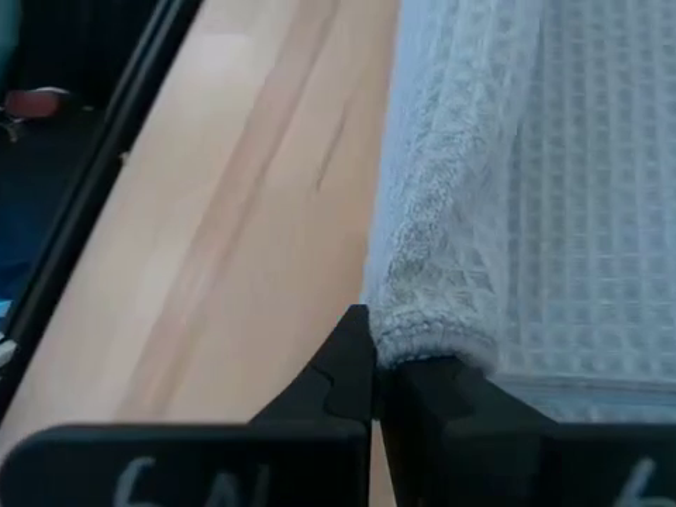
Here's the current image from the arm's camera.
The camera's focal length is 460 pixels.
Query: camera to point (102, 234) distance pls
Result: 23.3 cm
Query: the camera and point (24, 131) more than 130 cm apart? True or false?
Result: False
Query: Give an estimate of the distance between point (83, 310) and point (188, 141).
Result: 9.7 cm
Query: What is the depth value of point (551, 68)?
Result: 16.5 cm
